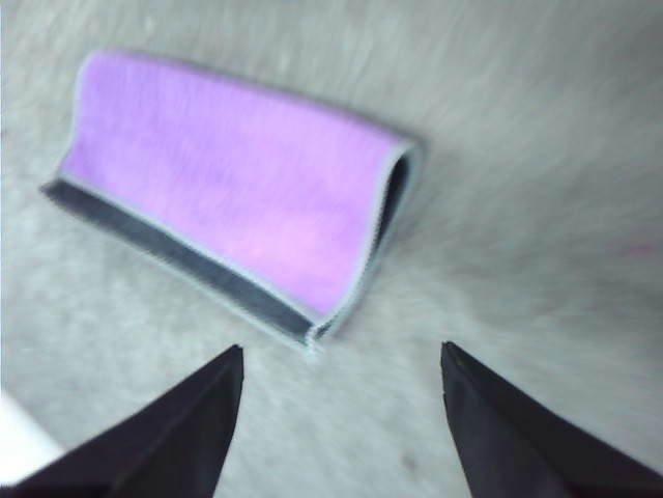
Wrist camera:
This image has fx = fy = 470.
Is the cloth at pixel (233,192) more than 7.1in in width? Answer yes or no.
no
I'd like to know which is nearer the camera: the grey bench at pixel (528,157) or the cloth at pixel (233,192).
the grey bench
